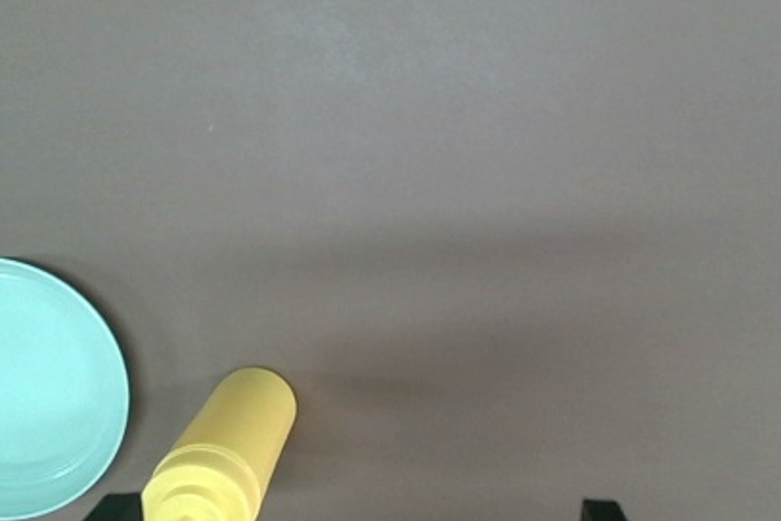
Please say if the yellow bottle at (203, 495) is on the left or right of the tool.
left

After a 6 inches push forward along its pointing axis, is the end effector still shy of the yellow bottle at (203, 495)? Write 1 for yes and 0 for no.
1

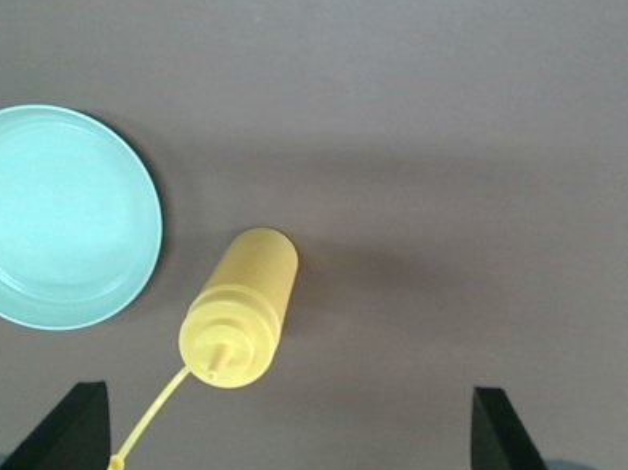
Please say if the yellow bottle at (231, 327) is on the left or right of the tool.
left

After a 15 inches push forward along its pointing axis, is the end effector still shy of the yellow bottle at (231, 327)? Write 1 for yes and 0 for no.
0

